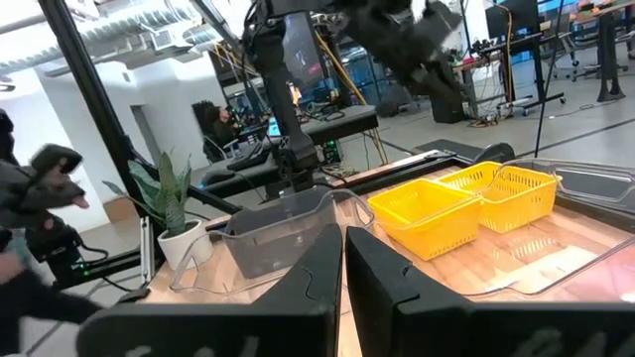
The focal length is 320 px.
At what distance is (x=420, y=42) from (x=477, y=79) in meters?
3.979

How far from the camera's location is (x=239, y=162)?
108.5cm

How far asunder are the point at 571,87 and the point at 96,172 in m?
6.228

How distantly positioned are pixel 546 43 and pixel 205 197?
438.8 cm

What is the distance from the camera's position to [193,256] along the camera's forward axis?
0.661m

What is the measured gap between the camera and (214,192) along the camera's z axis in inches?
39.93

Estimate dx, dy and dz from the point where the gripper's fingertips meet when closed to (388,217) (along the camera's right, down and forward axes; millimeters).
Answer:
(105, 41, 403)

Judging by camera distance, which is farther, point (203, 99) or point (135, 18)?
point (203, 99)

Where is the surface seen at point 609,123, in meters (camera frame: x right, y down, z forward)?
(2.509, -0.483, 2.716)

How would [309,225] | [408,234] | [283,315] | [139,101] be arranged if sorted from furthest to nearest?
1. [139,101]
2. [309,225]
3. [408,234]
4. [283,315]

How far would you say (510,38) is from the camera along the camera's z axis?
360.6 cm

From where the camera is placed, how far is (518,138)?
113.26 inches

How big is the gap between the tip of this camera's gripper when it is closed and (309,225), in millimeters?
434

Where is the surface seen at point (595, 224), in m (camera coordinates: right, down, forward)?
(0.364, 0.058, 0.413)

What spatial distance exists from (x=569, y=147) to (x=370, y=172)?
2.465 m

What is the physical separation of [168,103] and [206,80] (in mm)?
648

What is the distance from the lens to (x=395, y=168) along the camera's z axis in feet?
2.767

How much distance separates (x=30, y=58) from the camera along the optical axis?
3485 millimetres

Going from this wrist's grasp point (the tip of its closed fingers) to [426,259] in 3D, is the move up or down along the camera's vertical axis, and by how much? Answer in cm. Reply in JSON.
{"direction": "down", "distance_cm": 9.1}

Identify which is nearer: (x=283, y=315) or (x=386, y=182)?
(x=283, y=315)

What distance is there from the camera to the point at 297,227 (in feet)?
1.753

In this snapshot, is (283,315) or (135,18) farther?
(135,18)

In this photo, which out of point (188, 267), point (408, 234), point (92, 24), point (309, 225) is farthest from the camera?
point (92, 24)

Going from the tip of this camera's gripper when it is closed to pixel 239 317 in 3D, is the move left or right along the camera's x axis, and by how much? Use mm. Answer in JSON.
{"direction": "left", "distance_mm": 19}

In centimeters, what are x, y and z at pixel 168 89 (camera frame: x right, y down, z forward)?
(-212.4, -129.9, 459.6)

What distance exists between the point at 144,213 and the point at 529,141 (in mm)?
3027

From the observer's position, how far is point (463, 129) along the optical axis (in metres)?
3.706
